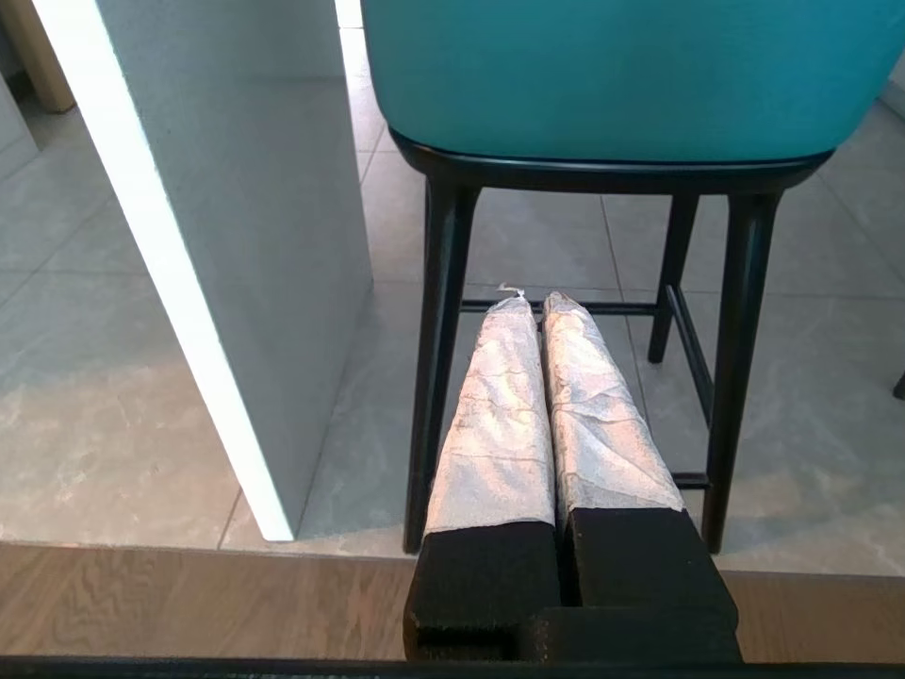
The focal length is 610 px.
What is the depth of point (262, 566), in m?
0.790
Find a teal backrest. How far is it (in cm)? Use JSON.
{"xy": [679, 81], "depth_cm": 38.8}
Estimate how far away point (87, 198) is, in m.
1.479
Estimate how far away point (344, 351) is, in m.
1.044
